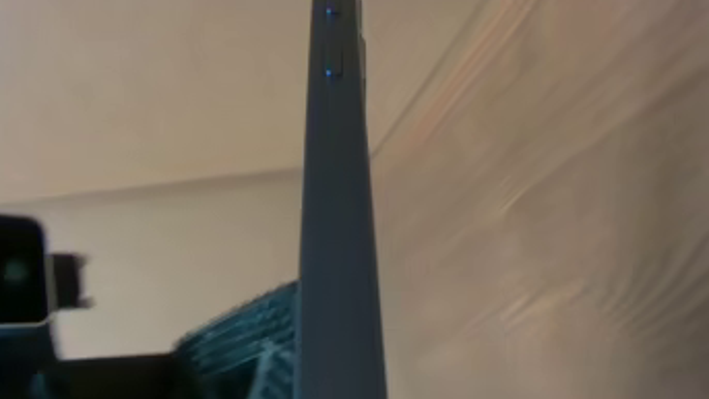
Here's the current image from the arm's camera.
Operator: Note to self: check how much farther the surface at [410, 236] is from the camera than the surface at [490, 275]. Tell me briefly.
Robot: 18.9 cm, approximately.
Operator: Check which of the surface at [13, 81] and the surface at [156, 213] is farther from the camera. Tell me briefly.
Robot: I think the surface at [156, 213].
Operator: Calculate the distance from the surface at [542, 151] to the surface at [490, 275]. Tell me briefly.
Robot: About 16.4 cm apart.
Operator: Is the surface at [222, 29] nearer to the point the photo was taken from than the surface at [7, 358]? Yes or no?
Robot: no
